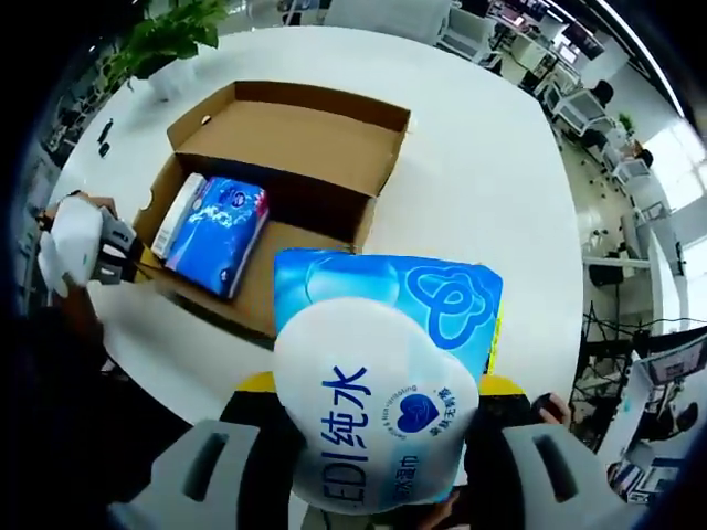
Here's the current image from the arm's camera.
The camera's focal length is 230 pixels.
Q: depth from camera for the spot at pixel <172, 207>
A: 213 mm, roughly.
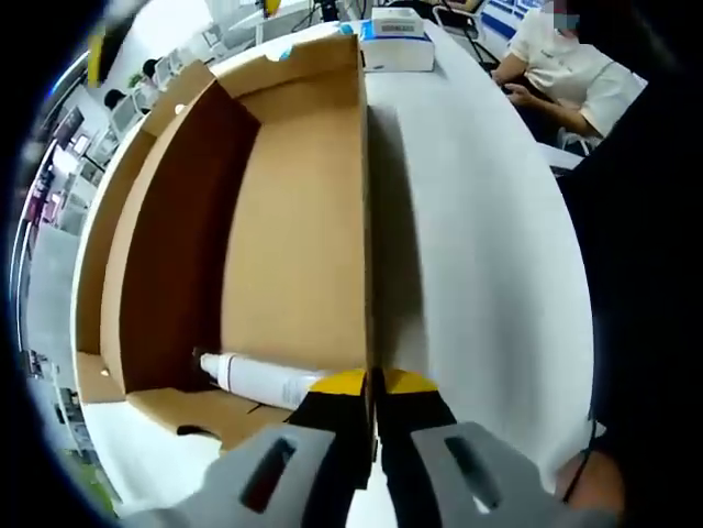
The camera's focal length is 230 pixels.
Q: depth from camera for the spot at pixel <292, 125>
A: 213 mm, roughly.
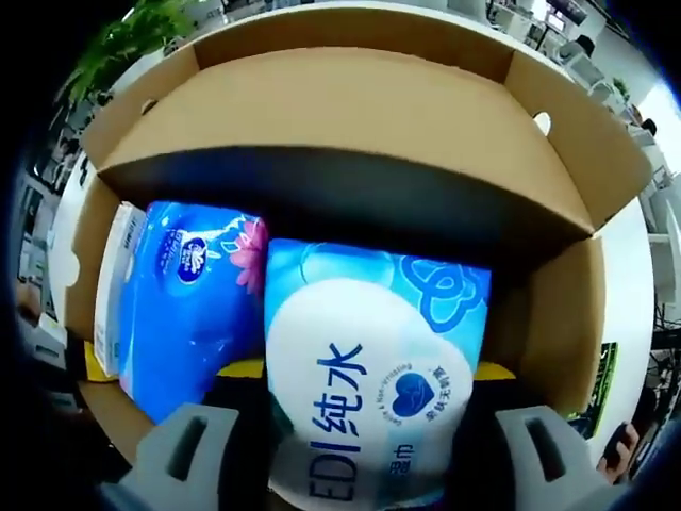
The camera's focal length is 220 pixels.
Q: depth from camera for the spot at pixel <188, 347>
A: 70 mm, roughly.
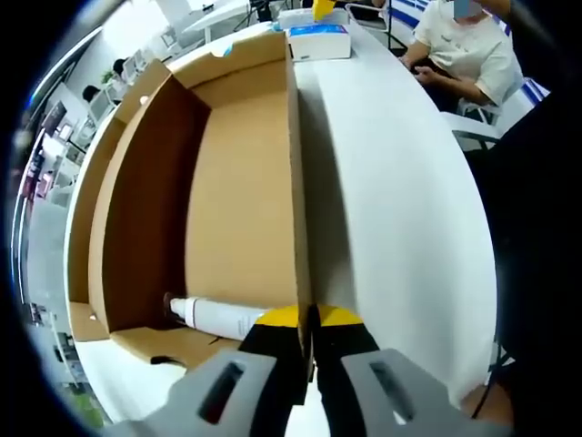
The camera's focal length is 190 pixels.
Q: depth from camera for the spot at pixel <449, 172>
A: 163 mm, roughly.
